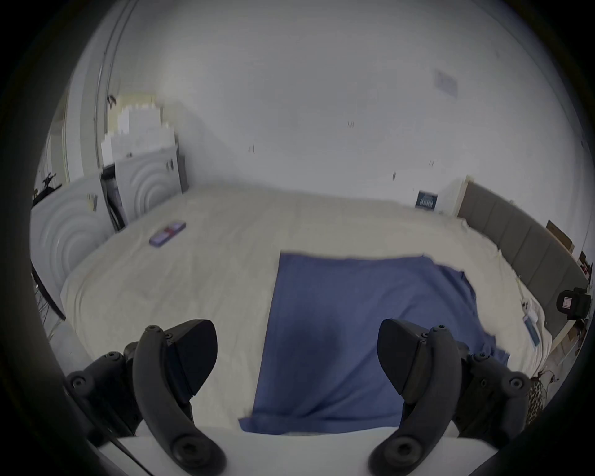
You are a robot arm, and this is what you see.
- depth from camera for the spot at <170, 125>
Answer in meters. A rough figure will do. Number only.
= 1.02
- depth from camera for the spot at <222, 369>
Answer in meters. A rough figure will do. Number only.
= 0.24
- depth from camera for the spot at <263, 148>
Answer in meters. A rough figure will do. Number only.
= 1.08
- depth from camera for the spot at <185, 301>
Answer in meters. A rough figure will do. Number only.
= 0.35
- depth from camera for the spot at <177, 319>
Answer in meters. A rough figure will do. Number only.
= 0.30
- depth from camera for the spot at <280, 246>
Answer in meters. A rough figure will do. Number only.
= 0.56
